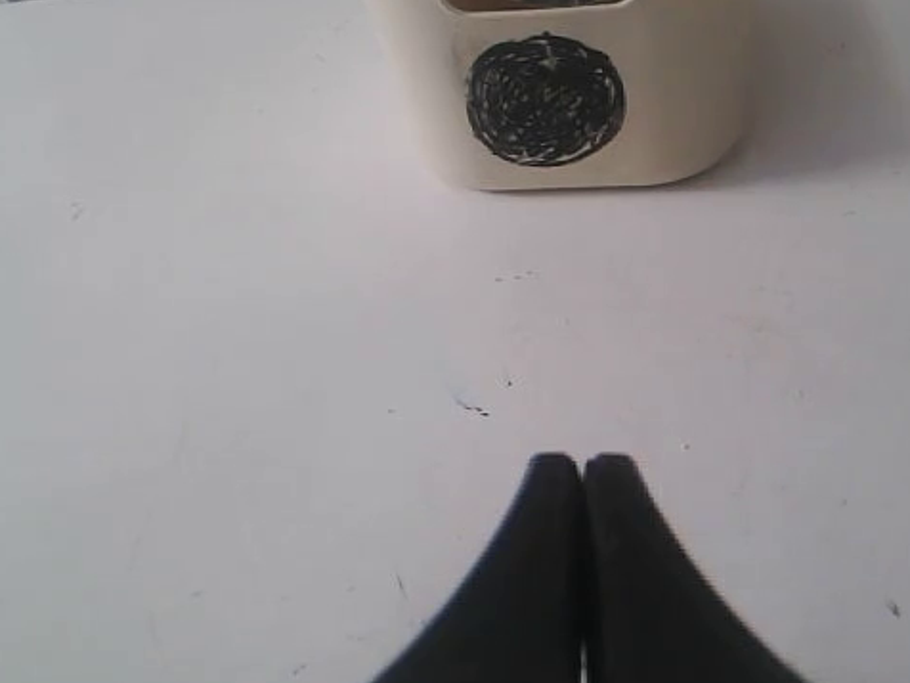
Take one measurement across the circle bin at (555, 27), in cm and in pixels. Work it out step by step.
Physical span ≈ 15.3 cm
Opposite edges: (383, 23), (752, 23)
Apparent span = 752 − 383 = 369 px
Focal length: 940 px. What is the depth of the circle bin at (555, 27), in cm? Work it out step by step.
Depth = focal length × physical span ÷ apparent span = 940 × 15.3 ÷ 369 = 39.0 cm
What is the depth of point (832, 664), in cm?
24.6
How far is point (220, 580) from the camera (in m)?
0.287
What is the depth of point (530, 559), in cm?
8.9
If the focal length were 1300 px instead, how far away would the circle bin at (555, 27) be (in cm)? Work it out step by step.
Depth = focal length × physical span ÷ apparent span = 1300 × 15.3 ÷ 369 = 53.9 cm
